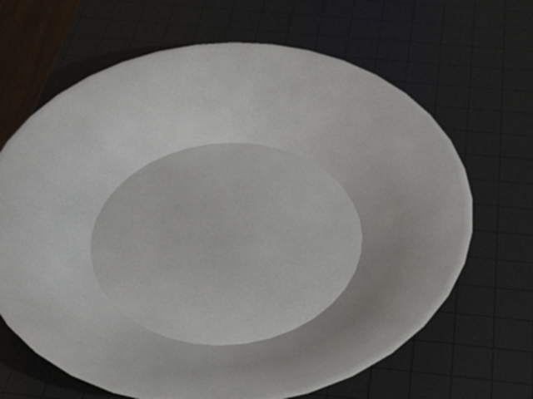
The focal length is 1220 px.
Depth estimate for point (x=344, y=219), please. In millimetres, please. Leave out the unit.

458

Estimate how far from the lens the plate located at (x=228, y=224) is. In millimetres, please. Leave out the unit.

458

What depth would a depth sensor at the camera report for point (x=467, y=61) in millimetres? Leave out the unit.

525

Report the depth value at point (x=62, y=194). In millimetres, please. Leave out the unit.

462

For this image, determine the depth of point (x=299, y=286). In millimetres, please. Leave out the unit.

436

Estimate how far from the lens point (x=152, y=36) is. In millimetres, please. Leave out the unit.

543

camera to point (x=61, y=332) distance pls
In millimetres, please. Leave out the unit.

407

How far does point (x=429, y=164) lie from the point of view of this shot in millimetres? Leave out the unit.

455

